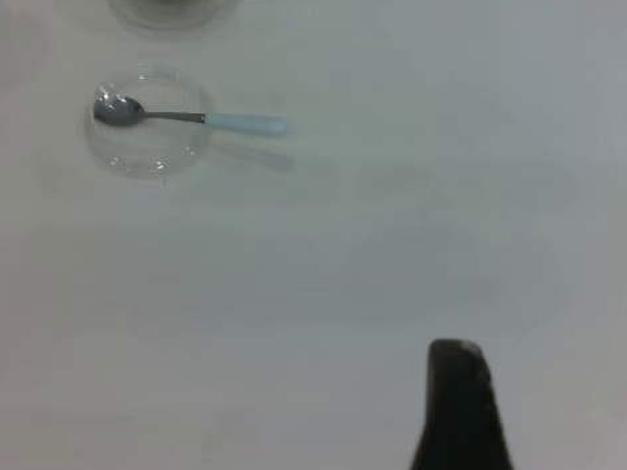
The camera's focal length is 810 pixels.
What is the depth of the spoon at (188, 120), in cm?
56.0
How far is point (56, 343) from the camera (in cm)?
48.2
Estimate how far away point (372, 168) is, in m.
0.551
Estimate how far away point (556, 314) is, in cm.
49.8
